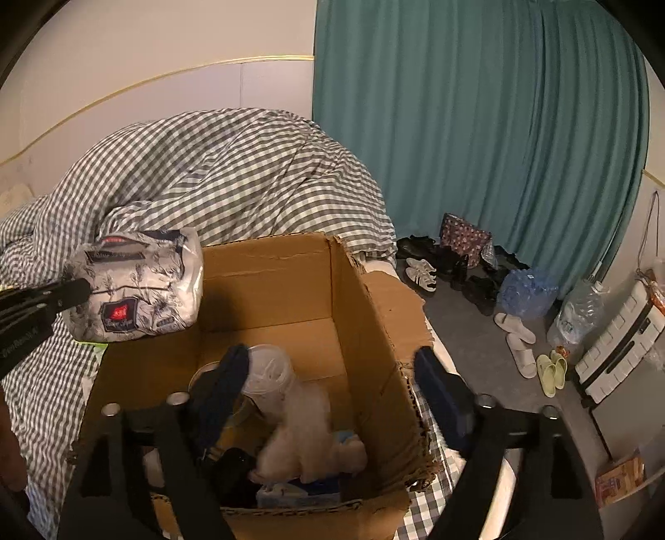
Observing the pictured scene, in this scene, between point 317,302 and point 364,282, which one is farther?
point 317,302

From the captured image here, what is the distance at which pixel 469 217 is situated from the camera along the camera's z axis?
1.66 meters

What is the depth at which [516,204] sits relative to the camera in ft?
5.12

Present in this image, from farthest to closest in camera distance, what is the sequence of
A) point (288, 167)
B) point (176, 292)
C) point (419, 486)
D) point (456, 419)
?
point (288, 167) → point (176, 292) → point (419, 486) → point (456, 419)

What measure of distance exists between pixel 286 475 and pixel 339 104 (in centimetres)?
136.0

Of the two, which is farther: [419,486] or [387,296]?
[387,296]

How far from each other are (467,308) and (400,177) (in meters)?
0.85

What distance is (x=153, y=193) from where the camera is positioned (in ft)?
1.21

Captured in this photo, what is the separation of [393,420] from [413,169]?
1.49 metres

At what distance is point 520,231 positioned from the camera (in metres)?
1.63

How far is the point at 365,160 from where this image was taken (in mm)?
1276

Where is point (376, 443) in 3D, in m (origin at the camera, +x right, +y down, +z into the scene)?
(0.040, 0.151, 0.197)

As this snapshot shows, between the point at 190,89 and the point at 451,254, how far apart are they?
1.72m

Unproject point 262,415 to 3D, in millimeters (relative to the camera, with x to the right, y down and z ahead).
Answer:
(-75, 145, 237)

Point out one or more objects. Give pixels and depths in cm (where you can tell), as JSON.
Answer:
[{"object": "cream lace cloth", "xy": [312, 432]}, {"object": "open cardboard box", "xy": [374, 315], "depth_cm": 20.1}, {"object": "clear plastic cup", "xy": [268, 369]}]

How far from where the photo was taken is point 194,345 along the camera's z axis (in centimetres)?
32.8

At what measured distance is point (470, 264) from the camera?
1559 millimetres

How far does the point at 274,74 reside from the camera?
2.833 ft
